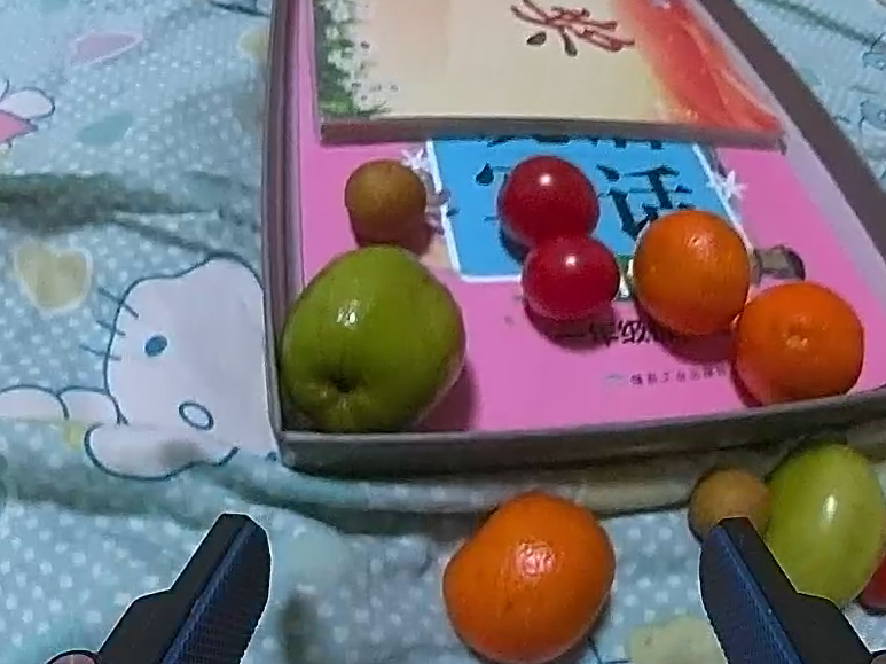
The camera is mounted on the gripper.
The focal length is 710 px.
Query: Would the loose orange @ (528, 577) be narrow enough to fit between fingers spread 1 inch apart? Answer yes or no.
Result: No
Query: Would getting the box @ (884, 233) to the loose orange @ (528, 577) involve moving it closer to the camera or farther from the camera?
Result: closer
Query: Compared to the box @ (884, 233), does the loose orange @ (528, 577) lie to the left or the right in this wrist-camera image?
Result: left
Query: Determine whether the box @ (884, 233) is down or up from the loose orange @ (528, 577) in the image.
Result: up
